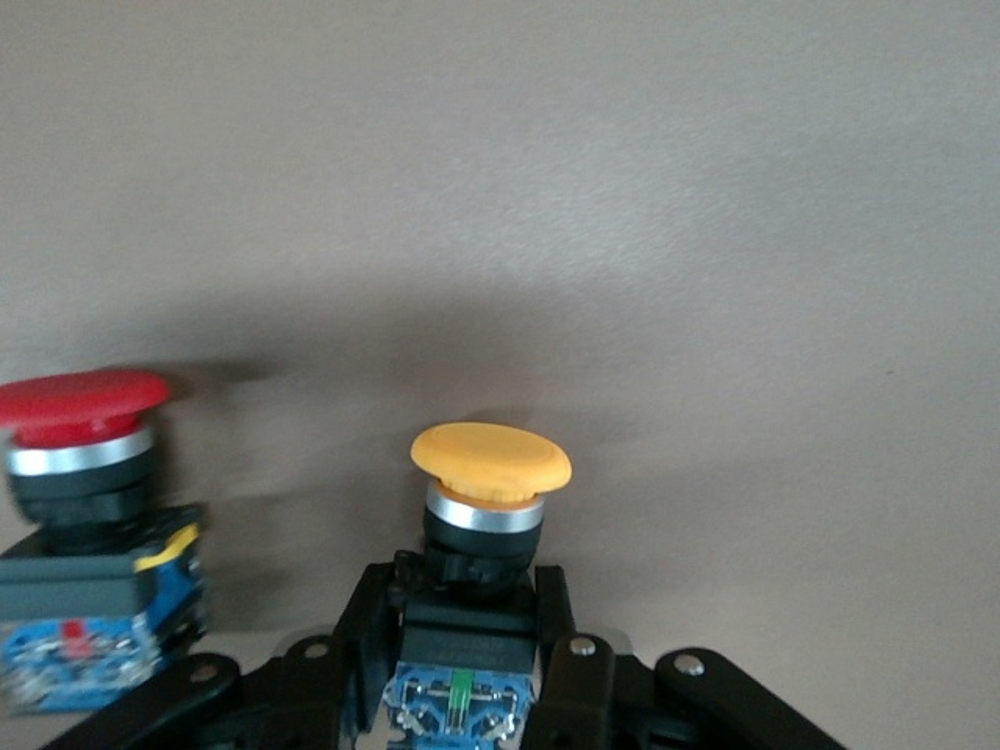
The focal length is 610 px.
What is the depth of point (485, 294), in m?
0.164
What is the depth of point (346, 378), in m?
0.165
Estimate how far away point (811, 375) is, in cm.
17.2
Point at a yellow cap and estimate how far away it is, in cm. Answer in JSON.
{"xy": [502, 464], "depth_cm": 13.8}
